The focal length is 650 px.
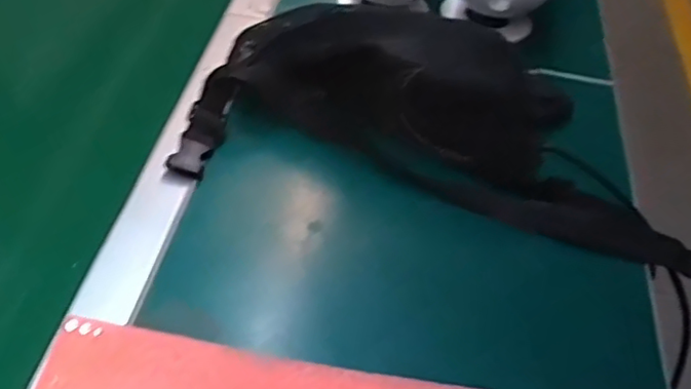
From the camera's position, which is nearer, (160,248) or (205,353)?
(205,353)

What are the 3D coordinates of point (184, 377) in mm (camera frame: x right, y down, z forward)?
(-94, 107, 368)

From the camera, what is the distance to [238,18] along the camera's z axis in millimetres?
673

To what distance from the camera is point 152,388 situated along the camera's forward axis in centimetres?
35.9

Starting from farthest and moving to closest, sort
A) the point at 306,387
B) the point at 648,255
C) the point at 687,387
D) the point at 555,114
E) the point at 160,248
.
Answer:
1. the point at 687,387
2. the point at 555,114
3. the point at 648,255
4. the point at 160,248
5. the point at 306,387

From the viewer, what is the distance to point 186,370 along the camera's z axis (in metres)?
0.372

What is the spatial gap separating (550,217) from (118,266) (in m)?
0.323

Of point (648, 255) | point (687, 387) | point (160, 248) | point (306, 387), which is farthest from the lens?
point (687, 387)

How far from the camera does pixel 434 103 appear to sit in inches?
21.27

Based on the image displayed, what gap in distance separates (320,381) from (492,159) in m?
0.243

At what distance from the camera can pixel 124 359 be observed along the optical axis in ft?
1.207

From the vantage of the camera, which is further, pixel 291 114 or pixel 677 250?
pixel 291 114

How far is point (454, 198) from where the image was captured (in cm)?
53.7

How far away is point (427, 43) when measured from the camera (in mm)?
530

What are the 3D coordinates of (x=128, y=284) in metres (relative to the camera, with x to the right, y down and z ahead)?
(-0.144, 0.060, 0.420)

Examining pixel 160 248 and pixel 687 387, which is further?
pixel 687 387

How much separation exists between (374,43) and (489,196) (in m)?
0.154

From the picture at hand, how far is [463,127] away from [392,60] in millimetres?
80

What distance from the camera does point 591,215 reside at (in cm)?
51.2

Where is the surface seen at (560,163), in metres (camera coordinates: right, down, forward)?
(0.165, -0.023, 0.526)

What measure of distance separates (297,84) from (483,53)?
150 mm

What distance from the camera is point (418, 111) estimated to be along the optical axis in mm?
546

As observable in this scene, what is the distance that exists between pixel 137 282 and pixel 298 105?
0.216 m
